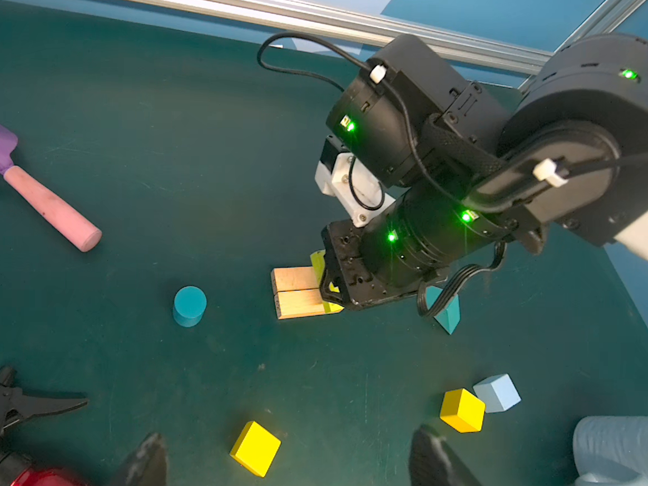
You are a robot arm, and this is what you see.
After an up-down flip of the picture, where would the pink handle sit relative to the yellow cube at pixel (257, 445): left or right? Left
The pink handle never gets reached by a sideways scan starting at the image centre if the scan goes which way, left or right? Right
